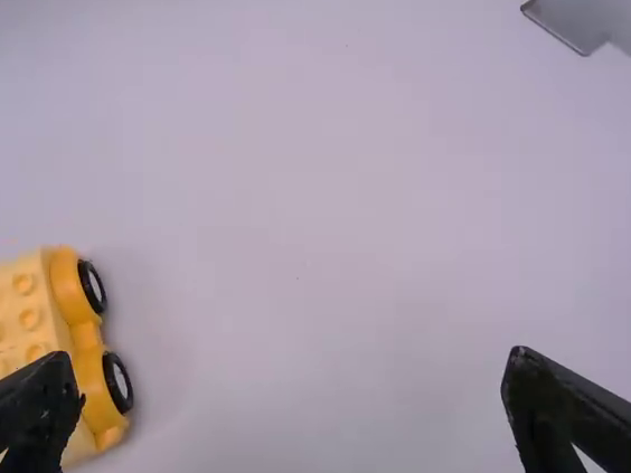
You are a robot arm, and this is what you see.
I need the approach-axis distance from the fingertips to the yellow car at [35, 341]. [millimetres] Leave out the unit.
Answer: 66
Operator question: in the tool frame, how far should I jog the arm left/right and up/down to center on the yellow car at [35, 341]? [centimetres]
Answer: 10.4 left, 5.1 down
